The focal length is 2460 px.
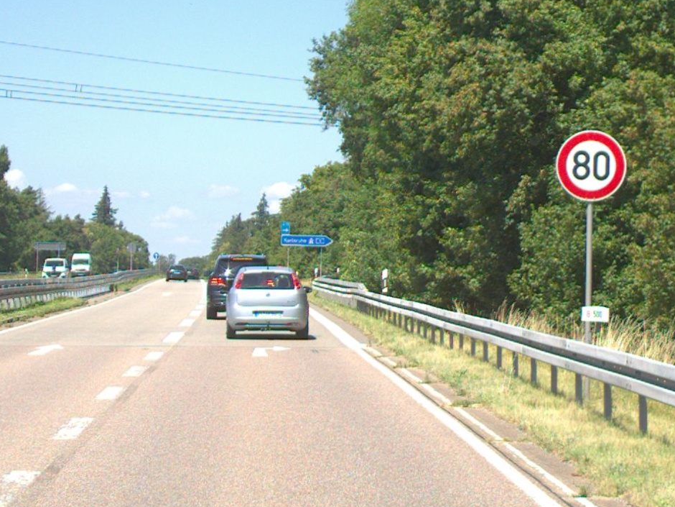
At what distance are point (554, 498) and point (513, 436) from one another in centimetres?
574

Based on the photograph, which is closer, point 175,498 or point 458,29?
point 175,498

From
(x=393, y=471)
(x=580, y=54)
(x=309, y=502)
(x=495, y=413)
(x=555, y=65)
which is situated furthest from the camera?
(x=555, y=65)

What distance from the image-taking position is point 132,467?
1828 cm

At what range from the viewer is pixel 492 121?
49961 millimetres

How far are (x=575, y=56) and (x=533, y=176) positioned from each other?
7.80 metres

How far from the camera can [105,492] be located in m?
16.4

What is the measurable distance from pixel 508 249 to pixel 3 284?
17381 mm

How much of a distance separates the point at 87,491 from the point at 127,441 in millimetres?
4549

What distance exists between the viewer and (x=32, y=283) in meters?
71.3

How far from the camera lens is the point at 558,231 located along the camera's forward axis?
149 feet

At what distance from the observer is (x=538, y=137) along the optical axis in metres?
51.0

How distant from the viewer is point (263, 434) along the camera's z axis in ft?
72.2

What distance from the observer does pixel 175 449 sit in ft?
65.9

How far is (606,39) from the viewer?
44201 millimetres

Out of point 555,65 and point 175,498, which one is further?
point 555,65

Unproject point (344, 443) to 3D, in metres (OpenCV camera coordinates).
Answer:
(0.06, 1.61, 20.99)

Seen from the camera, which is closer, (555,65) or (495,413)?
(495,413)

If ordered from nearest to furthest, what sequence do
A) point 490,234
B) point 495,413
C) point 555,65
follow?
point 495,413 < point 555,65 < point 490,234

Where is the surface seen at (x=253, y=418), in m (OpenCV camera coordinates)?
(-0.83, 1.62, 24.32)

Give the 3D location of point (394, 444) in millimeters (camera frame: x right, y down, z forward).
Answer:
(485, 1606, 20921)

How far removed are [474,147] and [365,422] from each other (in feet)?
103

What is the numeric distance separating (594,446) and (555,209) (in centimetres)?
3114
